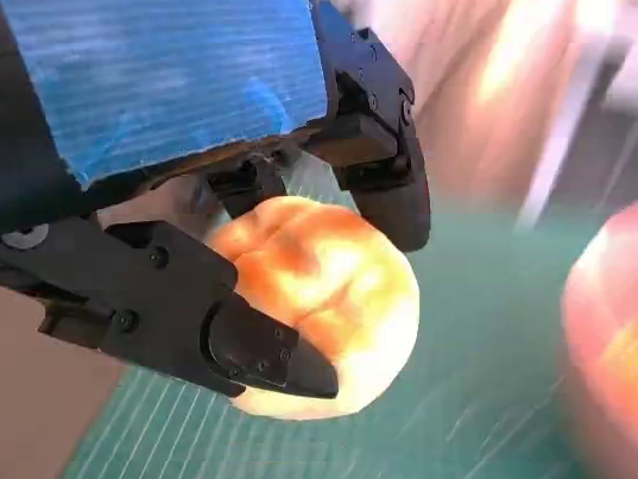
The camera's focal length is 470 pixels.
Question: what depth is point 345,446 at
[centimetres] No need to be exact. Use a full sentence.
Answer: The distance from the camera to point 345,446 is 25 cm.

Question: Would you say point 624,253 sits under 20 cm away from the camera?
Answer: no

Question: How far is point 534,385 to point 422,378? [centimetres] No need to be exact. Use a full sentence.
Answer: A string stretched from point 534,385 to point 422,378 would measure 7 cm.

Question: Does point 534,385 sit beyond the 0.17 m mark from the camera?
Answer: yes

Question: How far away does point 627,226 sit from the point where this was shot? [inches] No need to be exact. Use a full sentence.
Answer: In camera coordinates, point 627,226 has a depth of 10 in.

